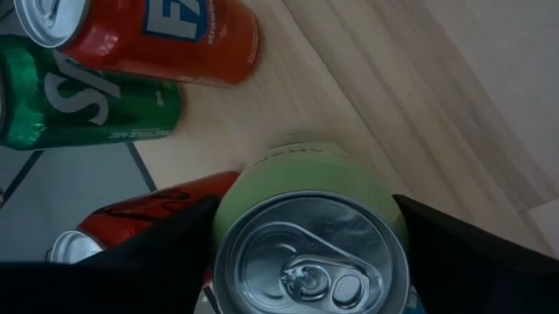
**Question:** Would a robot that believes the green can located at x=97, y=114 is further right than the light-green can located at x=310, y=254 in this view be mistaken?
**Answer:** yes

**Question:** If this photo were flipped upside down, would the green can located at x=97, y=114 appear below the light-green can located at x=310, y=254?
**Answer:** yes

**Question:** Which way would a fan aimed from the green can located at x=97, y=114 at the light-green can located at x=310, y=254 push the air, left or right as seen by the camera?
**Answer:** right

